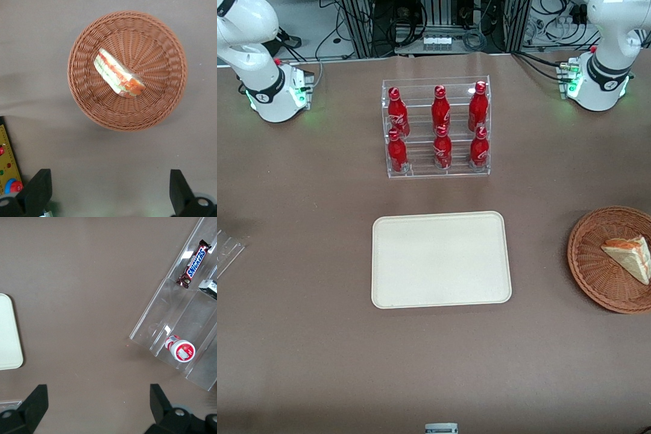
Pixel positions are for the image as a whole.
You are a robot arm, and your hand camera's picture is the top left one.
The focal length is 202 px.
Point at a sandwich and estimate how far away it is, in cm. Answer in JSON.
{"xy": [118, 75], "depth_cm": 43.3}
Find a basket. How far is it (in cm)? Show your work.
Location: (156, 47)
Opposite edges: (67, 71), (187, 71)
Apparent size = 187 - 67 = 120 px
Actual size ≈ 28.9 cm
Distance = focal length × actual size / apparent size = 202 × 28.9 / 120 = 48.6 cm
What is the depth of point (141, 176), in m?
0.628
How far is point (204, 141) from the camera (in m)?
0.593
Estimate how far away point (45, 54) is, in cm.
53.4
